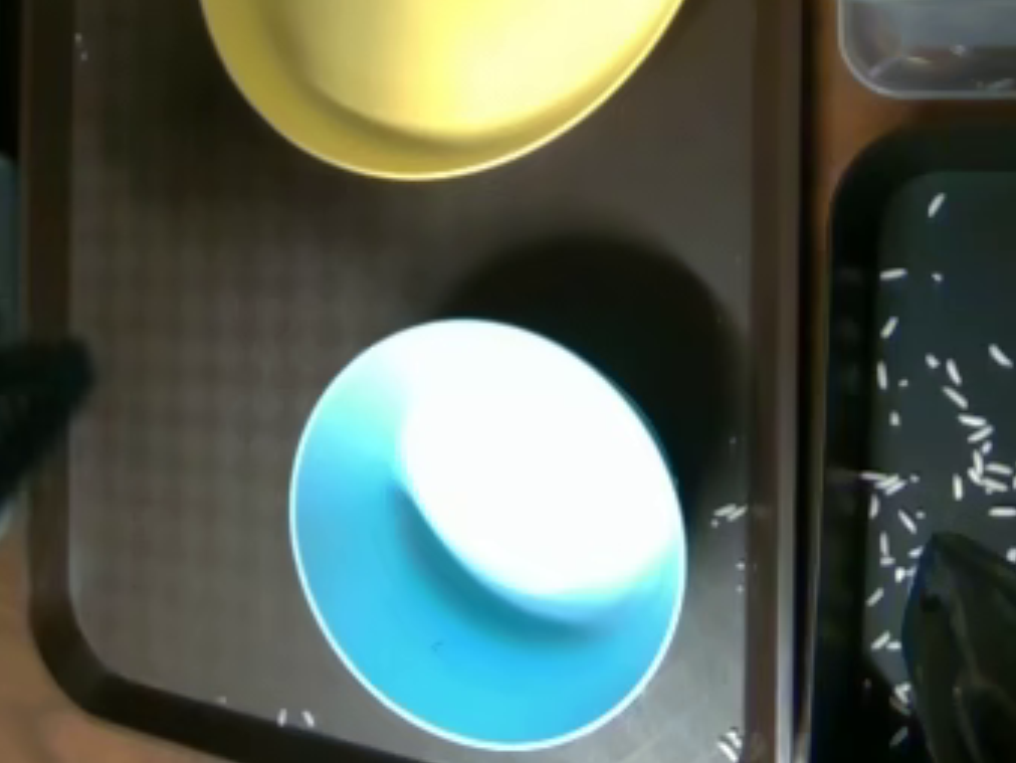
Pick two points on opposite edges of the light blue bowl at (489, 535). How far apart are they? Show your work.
Physical size: about 11.7 cm
Opposite edges: (293, 535), (682, 535)
Apparent size = 682 - 293 = 389 px
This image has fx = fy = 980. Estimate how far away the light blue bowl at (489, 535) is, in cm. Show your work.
Distance from the camera = focal length * physical size / apparent size = 980 * 11.7 / 389 = 29.5 cm
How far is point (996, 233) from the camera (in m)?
0.256
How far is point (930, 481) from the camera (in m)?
0.263
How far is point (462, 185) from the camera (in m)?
0.327
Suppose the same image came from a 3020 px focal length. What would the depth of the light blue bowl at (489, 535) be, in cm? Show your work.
Distance from the camera = focal length * physical size / apparent size = 3020 * 11.7 / 389 = 90.8 cm
